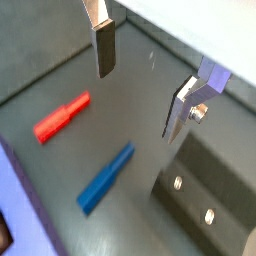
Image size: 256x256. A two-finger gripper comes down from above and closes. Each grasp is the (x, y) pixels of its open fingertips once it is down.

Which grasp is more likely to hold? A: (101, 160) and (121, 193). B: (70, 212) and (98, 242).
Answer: A

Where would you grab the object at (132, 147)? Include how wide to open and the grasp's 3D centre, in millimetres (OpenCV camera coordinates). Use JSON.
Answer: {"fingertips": [[101, 166], [118, 190]], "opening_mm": 39, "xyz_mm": [-23, 54, 233]}

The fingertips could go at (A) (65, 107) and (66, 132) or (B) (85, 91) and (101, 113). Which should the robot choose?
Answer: A

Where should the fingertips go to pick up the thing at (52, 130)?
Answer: [[50, 110], [73, 136]]

